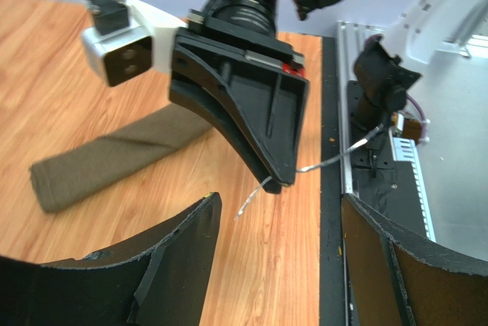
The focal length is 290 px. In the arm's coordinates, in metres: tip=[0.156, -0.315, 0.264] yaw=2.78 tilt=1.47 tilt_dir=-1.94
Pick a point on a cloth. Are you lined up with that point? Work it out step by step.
Cloth: pixel (72, 174)
Going straight down, the gripper lands at: (268, 297)
Error right in the picture: about -0.276 m
Error up in the picture: about 0.144 m
Picture right, in the arm's axes = (cos(yaw), sin(yaw)) = (cos(2.78), sin(2.78)) = (-0.935, 0.354)
Picture up, in the arm's axes = (-sin(yaw), cos(yaw)) = (-0.354, -0.935)
Move = error right * picture right + error up * picture up = -0.276 * (-0.935, 0.354) + 0.144 * (-0.354, -0.935) = (0.207, -0.232) m
Target = tip + move = (0.156, -0.315) + (0.207, -0.232) = (0.363, -0.547) m
Length of the move = sqrt(0.207^2 + (-0.232)^2) = 0.311 m
Lined up (within 0.02 m)? 0.311 >= 0.02, so no
